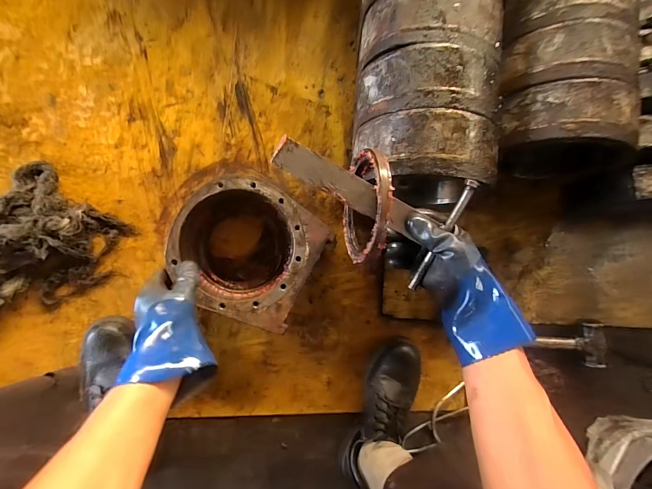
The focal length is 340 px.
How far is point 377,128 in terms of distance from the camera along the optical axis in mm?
493

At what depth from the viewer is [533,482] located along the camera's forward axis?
0.297 metres

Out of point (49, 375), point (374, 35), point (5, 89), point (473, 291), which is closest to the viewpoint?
point (473, 291)

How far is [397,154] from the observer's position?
468 mm

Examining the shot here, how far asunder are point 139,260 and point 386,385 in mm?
497

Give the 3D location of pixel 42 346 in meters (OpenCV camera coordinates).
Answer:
(-0.475, 0.171, 0.567)

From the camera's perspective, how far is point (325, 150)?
2.220 feet

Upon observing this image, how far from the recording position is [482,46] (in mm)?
475

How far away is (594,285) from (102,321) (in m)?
0.970

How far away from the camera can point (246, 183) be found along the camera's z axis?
54.7 cm

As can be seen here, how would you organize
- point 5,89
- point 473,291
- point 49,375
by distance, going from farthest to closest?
point 5,89
point 49,375
point 473,291

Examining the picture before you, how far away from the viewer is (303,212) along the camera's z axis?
557 millimetres

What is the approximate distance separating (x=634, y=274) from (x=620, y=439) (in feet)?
1.185

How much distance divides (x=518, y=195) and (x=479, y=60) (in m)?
0.328

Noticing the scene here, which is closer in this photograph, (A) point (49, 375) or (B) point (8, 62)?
(A) point (49, 375)

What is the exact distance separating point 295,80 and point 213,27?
17.4 centimetres

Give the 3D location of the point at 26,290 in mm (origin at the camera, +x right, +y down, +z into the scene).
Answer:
(-497, 76, 562)

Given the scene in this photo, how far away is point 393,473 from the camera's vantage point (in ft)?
1.690

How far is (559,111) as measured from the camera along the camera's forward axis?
0.501 metres

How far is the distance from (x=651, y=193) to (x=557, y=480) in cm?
52.7

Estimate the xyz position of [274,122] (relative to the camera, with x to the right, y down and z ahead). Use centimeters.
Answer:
(-10.0, -23.6, 65.6)

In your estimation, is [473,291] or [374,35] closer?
[473,291]

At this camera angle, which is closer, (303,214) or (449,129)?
(449,129)
